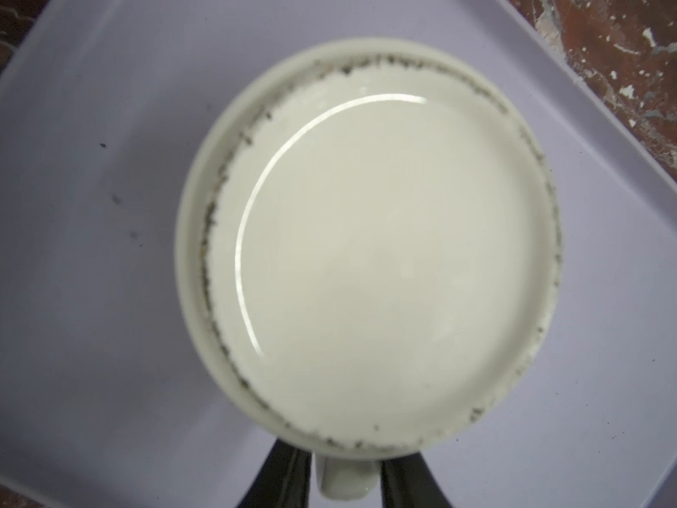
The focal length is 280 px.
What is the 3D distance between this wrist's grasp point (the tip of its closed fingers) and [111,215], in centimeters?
12.0

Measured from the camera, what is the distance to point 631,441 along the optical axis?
16.5 centimetres

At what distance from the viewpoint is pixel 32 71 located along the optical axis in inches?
4.21

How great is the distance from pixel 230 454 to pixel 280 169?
139 mm

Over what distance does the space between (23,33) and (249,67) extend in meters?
0.09

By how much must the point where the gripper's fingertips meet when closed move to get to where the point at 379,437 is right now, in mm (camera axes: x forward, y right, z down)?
(-38, 7, -17)

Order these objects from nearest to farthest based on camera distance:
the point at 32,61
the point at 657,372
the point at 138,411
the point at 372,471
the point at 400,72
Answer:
the point at 400,72
the point at 372,471
the point at 32,61
the point at 138,411
the point at 657,372

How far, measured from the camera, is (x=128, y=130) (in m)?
0.12

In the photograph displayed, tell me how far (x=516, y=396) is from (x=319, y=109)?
0.567ft

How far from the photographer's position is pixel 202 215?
0.167 ft

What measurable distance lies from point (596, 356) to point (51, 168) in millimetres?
277

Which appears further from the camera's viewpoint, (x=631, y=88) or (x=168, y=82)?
(x=631, y=88)

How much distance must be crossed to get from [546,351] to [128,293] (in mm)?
209

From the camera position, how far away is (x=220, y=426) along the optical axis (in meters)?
0.14

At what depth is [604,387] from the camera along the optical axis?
15.9 centimetres

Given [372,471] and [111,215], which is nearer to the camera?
[372,471]

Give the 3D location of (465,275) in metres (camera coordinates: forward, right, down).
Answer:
(0.059, 0.027, 0.004)

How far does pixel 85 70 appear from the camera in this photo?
11.5 centimetres

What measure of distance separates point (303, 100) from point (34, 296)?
144 mm

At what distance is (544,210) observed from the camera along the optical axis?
0.06 m

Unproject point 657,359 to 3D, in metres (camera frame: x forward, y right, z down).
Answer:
(0.162, 0.187, 0.057)

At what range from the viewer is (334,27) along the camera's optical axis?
124 mm

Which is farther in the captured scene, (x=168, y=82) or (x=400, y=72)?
(x=168, y=82)

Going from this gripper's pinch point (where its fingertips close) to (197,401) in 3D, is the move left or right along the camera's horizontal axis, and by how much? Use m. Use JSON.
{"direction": "left", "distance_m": 0.066}

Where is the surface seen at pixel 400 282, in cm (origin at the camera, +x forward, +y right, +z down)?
(5.8, 1.3, 0.6)

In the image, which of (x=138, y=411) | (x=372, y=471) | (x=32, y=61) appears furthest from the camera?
(x=138, y=411)

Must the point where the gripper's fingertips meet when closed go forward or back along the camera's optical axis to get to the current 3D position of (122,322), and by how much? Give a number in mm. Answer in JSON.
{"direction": "forward", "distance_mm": 31}
